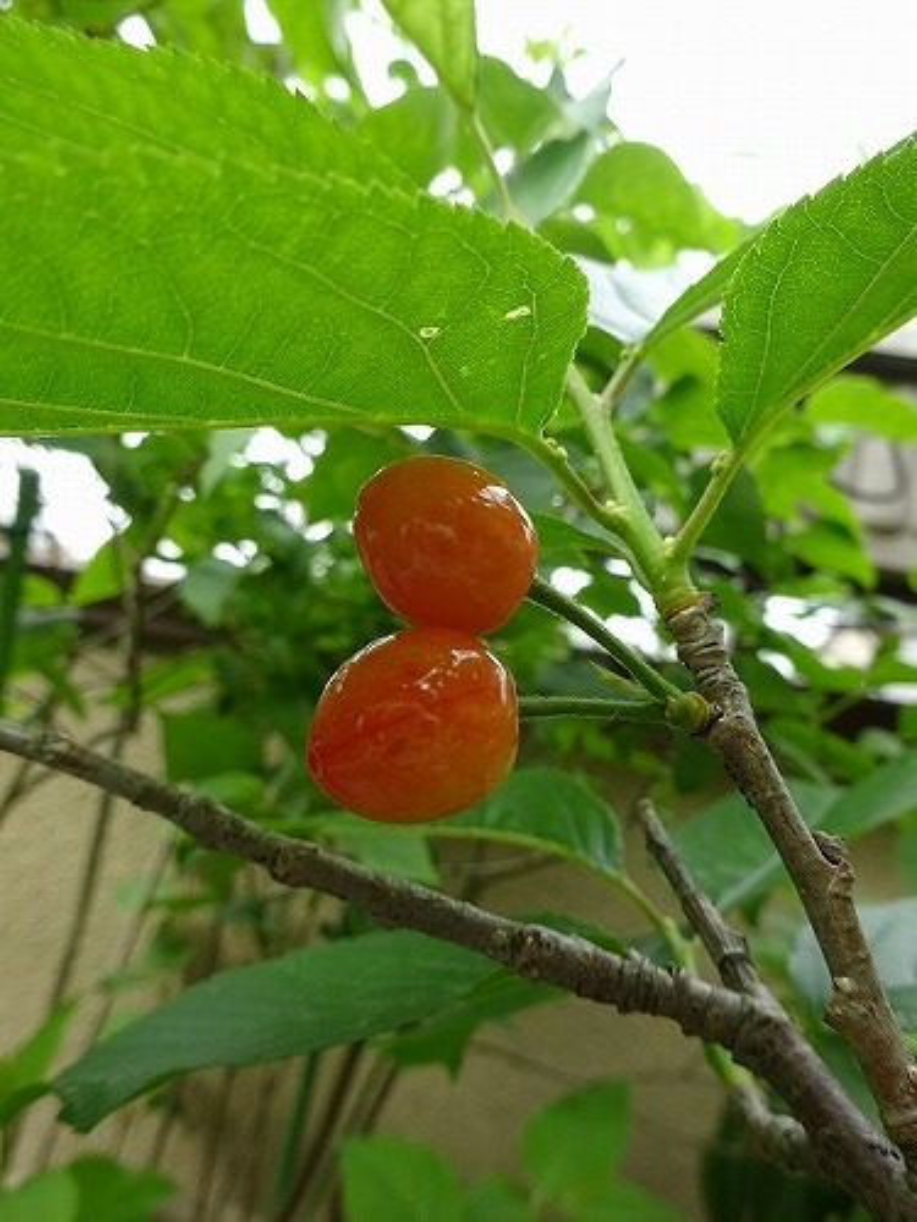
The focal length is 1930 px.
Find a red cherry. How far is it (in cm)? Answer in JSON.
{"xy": [414, 727], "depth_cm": 18.5}
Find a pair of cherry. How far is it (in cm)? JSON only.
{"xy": [434, 665], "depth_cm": 18.8}
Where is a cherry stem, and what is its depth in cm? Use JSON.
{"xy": [605, 639], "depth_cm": 18.8}
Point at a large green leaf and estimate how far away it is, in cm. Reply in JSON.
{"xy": [270, 1015], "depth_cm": 26.2}
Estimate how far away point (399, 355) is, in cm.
17.4
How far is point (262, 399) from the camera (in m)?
0.174
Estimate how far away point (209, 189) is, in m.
0.152
